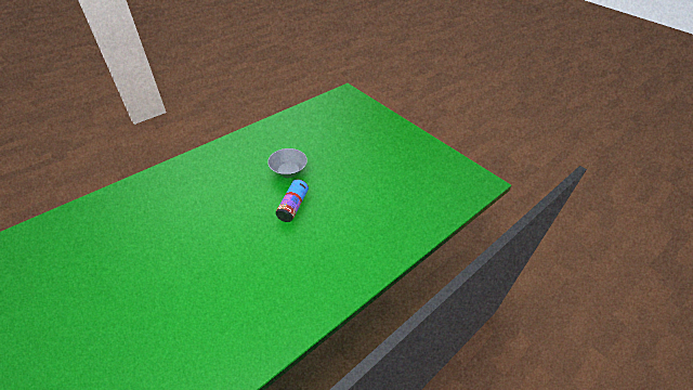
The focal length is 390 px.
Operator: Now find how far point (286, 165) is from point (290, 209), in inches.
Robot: 9.3
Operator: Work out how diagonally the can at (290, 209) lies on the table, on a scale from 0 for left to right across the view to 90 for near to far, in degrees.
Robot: 73
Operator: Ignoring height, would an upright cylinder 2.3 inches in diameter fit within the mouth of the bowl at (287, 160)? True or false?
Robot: True.
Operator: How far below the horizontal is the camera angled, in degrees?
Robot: 46
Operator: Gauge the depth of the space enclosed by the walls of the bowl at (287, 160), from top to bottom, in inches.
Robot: 1.5
